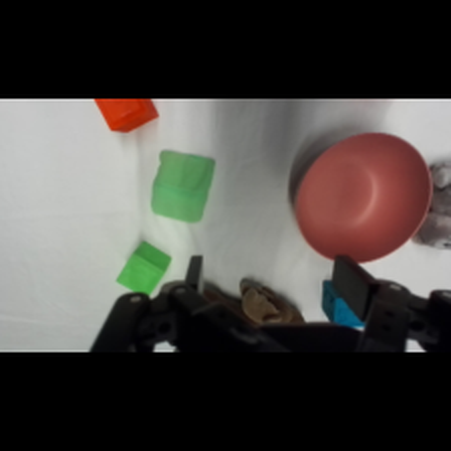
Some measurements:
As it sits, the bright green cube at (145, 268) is 50mm tall.
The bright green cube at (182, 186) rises 41mm from the table.
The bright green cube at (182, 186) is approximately 75mm in width.
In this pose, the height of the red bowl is 62mm.
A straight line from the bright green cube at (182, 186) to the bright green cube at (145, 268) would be 135mm long.
